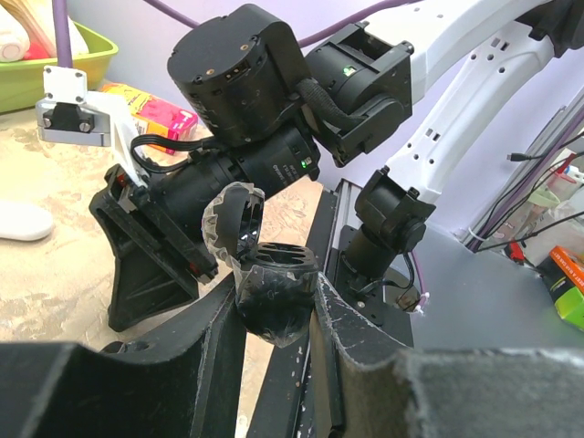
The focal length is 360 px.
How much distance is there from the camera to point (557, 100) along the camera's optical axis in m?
0.608

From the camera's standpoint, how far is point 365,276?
48.6 cm

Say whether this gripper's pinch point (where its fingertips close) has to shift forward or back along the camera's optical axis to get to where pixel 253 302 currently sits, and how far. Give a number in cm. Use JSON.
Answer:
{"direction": "back", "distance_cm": 5.0}

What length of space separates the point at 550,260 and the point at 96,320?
84.5 cm

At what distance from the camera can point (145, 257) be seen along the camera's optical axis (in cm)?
25.2

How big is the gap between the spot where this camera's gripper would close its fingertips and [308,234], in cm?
40.3

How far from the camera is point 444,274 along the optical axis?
0.608m

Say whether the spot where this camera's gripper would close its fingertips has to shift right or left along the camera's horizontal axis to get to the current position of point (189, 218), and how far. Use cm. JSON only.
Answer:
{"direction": "left", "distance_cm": 6.6}

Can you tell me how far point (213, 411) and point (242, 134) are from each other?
16.9cm

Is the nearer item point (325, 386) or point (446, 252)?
point (325, 386)

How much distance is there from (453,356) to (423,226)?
0.416 meters

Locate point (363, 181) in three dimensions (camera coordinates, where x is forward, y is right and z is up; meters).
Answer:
(0.750, 0.139, 0.086)

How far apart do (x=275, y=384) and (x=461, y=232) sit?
57.8 centimetres

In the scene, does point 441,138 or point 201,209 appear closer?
point 201,209

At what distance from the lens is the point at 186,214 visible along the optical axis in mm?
241

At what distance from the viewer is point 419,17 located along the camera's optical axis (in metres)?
0.261

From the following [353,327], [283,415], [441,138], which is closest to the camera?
[353,327]

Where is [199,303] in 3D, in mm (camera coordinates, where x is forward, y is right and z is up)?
(104, -29, -24)

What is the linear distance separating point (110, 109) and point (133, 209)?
0.060m

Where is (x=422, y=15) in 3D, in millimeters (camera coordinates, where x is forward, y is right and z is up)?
(262, 93, 154)

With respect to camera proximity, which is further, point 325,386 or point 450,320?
point 450,320

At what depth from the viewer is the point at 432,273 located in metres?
0.594

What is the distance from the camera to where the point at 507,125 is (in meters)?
0.640

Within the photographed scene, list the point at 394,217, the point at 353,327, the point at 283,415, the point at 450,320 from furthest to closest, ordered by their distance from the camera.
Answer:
the point at 450,320, the point at 394,217, the point at 283,415, the point at 353,327

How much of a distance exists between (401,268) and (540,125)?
372mm

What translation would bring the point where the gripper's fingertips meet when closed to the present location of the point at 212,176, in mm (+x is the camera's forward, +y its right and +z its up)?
(89, -49, 55)

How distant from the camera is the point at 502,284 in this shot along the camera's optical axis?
26.22 inches
